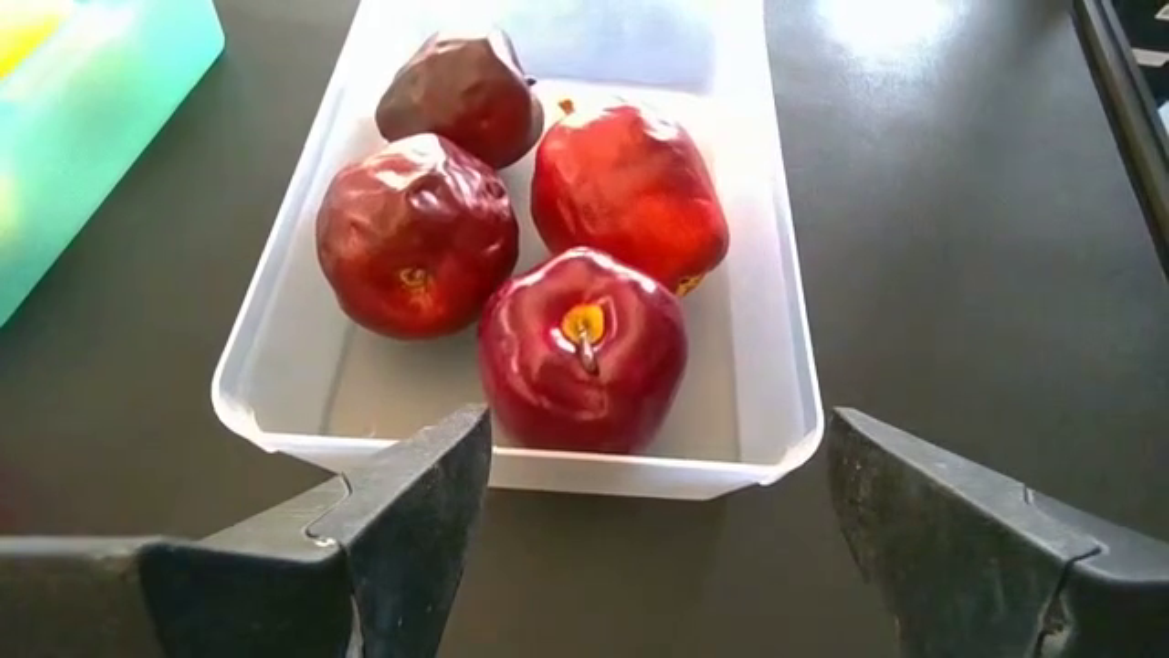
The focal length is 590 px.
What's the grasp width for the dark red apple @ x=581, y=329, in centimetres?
6.5
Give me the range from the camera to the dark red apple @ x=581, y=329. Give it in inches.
7.0
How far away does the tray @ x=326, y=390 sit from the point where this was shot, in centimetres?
24.1
